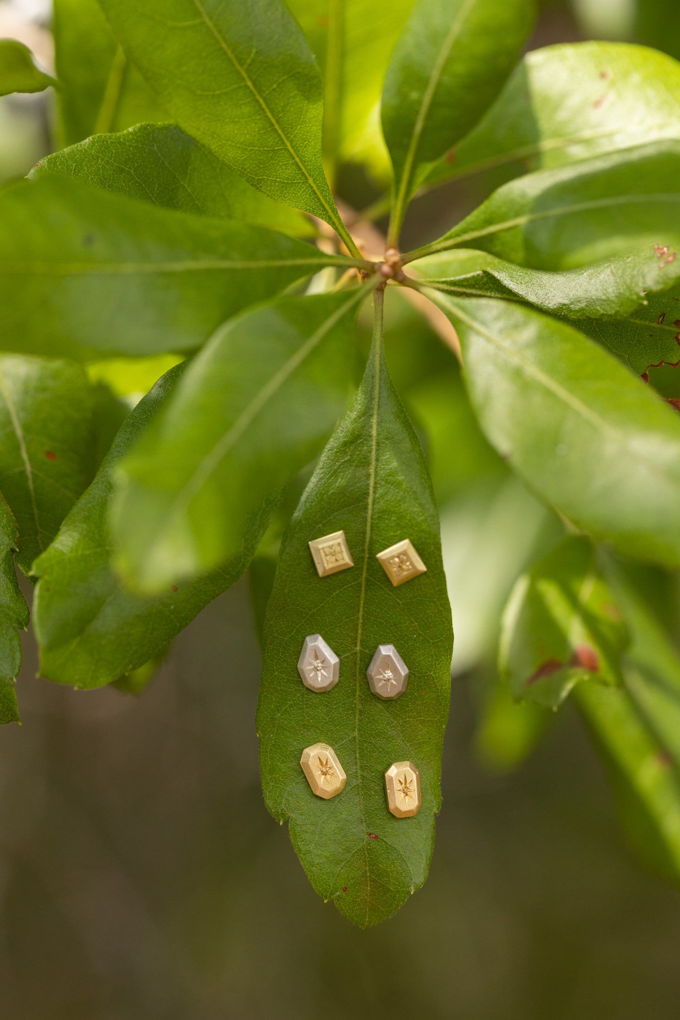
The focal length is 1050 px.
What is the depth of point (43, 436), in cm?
14.7
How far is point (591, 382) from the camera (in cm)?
10.9
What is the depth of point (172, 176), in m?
0.133
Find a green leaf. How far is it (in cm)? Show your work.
Pixel: (355, 627)
Edges: (351, 917), (379, 334)
Apparent size = √((379 - 351)² + (917 - 334)²) = 584 px
True size ≈ 7.3 cm
Depth = focal length · true size / apparent size = 1050 · 7.3 / 584 = 13.1 cm
